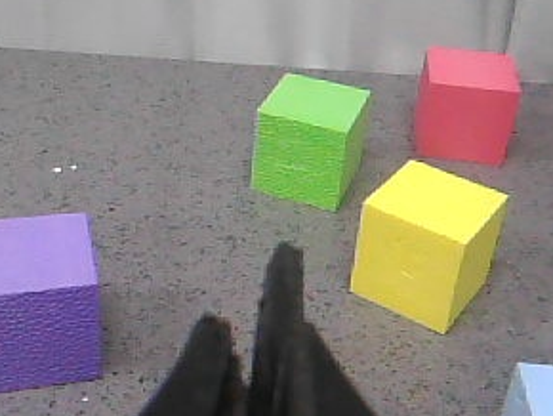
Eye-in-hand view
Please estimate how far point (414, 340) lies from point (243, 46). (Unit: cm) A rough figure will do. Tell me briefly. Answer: Roughly 35 cm.
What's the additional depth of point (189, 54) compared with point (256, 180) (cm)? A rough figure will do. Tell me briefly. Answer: 16 cm behind.
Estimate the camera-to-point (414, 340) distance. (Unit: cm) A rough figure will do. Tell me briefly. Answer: Depth: 51 cm.
